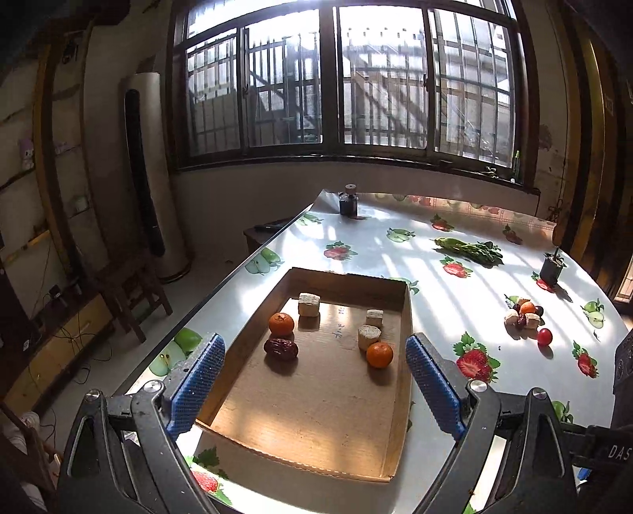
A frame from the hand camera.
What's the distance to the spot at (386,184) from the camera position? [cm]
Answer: 130.2 cm.
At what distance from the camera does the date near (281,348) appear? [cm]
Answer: 28.5 cm.
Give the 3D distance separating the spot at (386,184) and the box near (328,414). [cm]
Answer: 130.7 cm.
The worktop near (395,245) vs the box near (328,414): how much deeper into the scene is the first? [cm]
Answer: 34.0 cm.
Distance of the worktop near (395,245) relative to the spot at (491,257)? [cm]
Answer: 24.9 cm.
